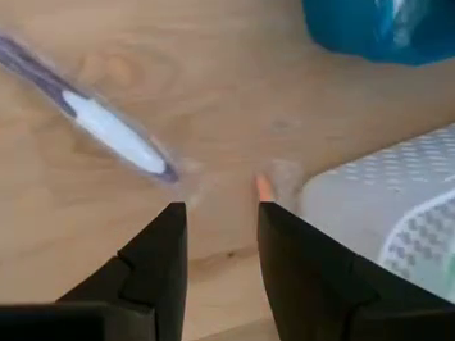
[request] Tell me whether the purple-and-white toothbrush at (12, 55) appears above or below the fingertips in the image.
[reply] above
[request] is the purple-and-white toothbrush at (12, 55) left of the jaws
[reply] yes
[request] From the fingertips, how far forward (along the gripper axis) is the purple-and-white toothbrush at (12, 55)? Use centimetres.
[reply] ~8.5 centimetres
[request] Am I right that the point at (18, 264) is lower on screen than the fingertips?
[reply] yes
